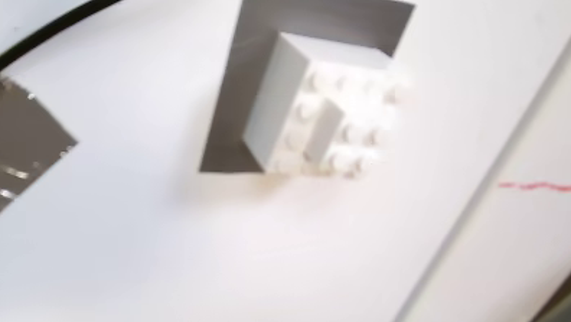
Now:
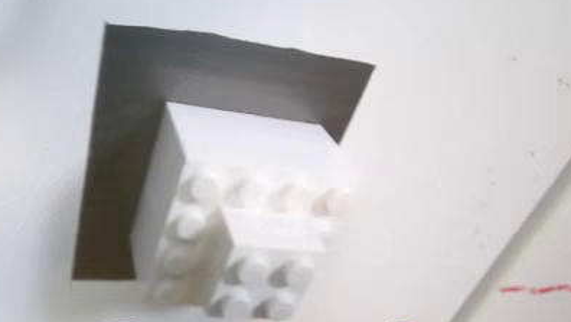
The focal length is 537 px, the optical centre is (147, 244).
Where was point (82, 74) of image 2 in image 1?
[228, 12]
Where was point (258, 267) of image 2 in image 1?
[359, 129]
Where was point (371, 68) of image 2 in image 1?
[413, 7]
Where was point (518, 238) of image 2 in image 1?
[511, 142]
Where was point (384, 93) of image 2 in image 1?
[422, 26]
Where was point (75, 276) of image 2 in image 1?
[201, 168]
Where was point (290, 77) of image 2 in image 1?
[361, 13]
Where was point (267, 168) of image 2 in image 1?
[357, 68]
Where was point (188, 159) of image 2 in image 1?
[311, 60]
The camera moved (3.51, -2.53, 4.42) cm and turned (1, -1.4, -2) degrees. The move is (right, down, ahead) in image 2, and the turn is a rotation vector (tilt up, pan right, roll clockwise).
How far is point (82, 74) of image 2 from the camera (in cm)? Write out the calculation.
In image 1: (228, 12)
Lens distortion: small
Without the rotation = (228, 12) rotated by (-1, 1.4, 2) degrees = (249, 25)
Parallax in x = 249 - 82 = 167 px
Pixels from centre = 249 - 147 = 102 px
Depth = (focal length · move right - pixels from centre · move ahead) / parallax = (537 · 3.51 - 102 · 4.42) / 167 = (1884.87 - 450.84) / 167 = 1434.03 / 167 = 8.6 cm
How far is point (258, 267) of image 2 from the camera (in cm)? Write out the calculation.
In image 1: (359, 129)
Lens distortion: small
Without the rotation = (359, 129) rotated by (-1, 1.4, 2) degrees = (377, 145)
Parallax in y = 145 - 267 = -122 px
Pixels from centre = 145 - 244 = -99 px
Depth = (focal length · move down - pixels from centre · move ahead) / parallax = (537 · (-2.53) - (-99) · 4.42) / (-122) = (-1358.61 - (-437.58)) / (-122) = -921.03 / (-122) = 7.5 cm
